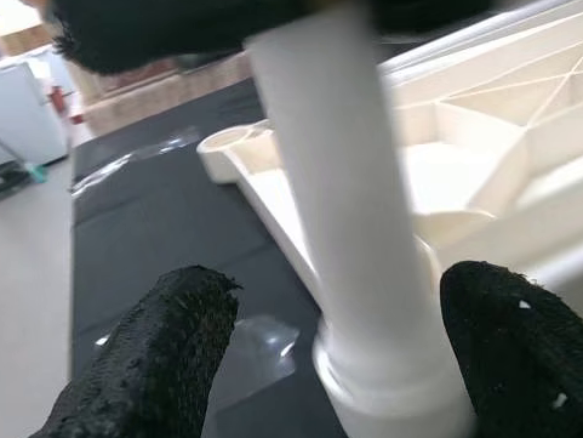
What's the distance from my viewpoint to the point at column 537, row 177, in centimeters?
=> Roughly 29.1 centimeters.
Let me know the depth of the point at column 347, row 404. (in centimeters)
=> It's about 16.8 centimeters away.
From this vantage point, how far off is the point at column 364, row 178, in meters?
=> Maybe 0.121 meters.
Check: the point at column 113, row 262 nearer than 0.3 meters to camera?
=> No
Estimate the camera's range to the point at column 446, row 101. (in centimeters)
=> 34.8 centimeters from the camera.
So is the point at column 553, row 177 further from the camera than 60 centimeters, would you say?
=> No
